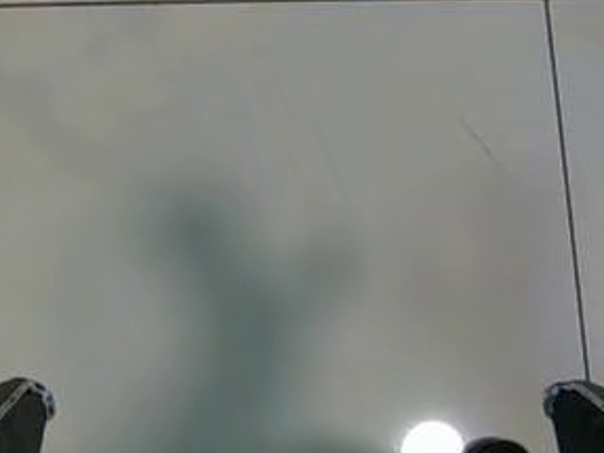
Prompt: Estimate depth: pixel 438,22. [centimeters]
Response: 74.6 centimeters or so.

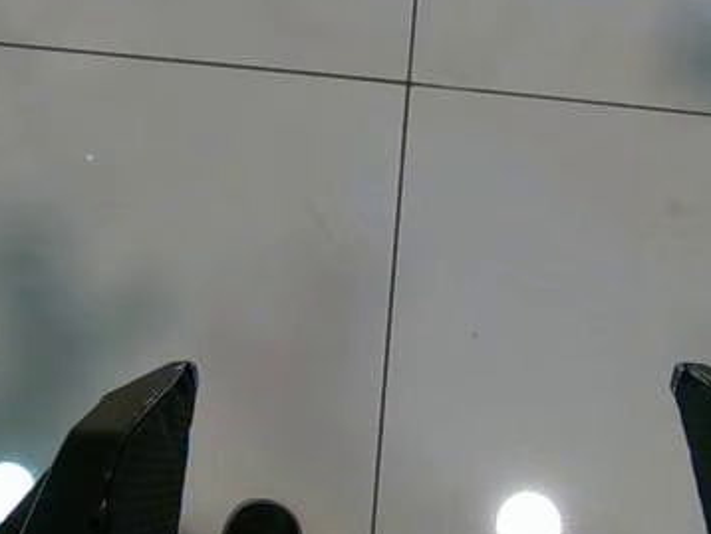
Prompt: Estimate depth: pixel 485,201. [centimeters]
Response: 70.7 centimeters or so.

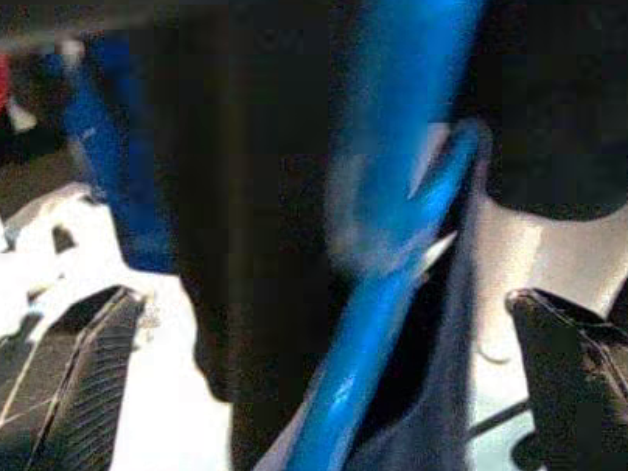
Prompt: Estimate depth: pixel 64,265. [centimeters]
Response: 123.5 centimeters or so.

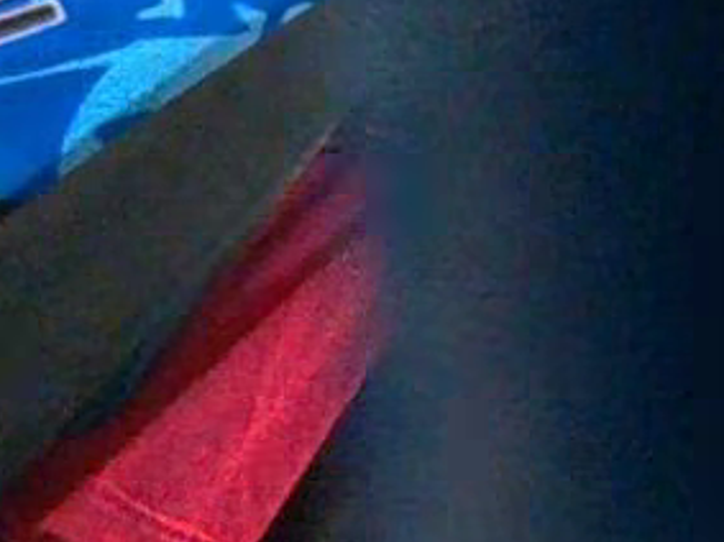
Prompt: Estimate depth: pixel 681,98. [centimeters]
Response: 11.1 centimeters or so.

